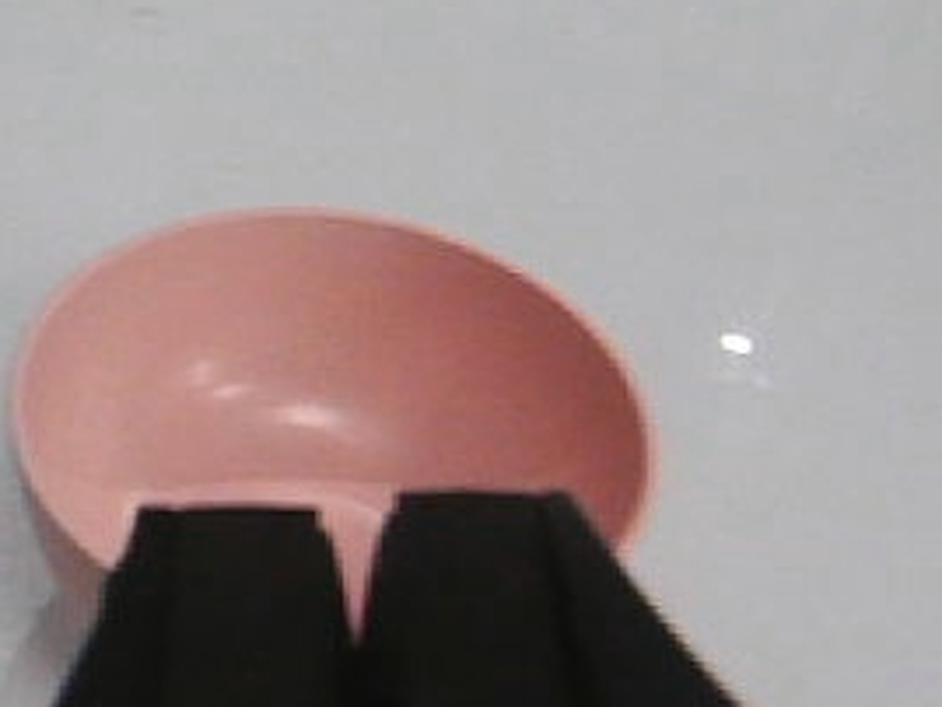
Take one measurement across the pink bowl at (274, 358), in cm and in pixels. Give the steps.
True span ≈ 13.2 cm
Opposite edges: (12, 393), (645, 425)
Span in pixels = sqrt((645 - 12)^2 + (425 - 393)^2) = 634 px
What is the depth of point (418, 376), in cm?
40.6
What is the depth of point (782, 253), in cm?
52.1
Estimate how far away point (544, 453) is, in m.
0.379
